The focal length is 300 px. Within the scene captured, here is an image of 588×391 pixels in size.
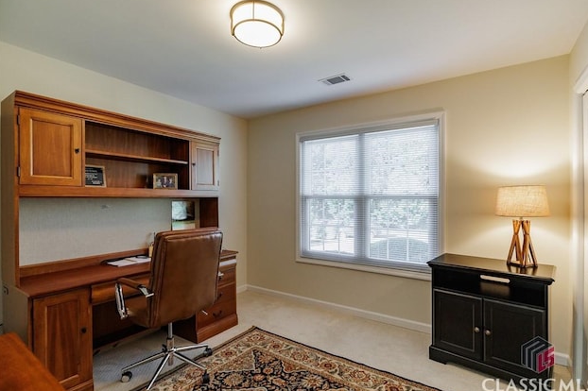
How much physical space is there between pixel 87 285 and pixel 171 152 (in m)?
1.67

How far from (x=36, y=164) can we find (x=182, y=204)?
1583 mm

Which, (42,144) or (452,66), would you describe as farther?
(452,66)

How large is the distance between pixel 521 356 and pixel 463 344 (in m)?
0.38

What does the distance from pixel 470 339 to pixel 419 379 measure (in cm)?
53

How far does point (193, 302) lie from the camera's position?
2.33m

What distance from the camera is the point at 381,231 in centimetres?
343

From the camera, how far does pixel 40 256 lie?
8.00 ft

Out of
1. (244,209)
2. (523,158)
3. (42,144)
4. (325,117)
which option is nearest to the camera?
(42,144)

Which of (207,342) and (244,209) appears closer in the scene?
(207,342)

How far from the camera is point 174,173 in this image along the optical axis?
337 centimetres

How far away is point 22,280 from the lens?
226cm

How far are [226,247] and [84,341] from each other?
6.92 ft

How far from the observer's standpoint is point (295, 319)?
343 cm

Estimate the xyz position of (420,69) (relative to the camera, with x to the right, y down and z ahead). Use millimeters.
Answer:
(1169, -1168, 2768)

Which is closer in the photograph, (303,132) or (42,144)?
(42,144)

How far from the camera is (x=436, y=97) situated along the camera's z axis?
3059mm

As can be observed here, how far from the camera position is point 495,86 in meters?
2.76

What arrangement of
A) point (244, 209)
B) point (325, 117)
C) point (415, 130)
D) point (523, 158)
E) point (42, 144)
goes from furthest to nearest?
point (244, 209) > point (325, 117) > point (415, 130) > point (523, 158) > point (42, 144)

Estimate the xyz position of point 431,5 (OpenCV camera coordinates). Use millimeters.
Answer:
(848, -1173, 1839)

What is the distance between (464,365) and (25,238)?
364 centimetres

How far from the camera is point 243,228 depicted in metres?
4.49

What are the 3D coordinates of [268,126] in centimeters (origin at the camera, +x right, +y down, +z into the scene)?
(-37, -100, 434)
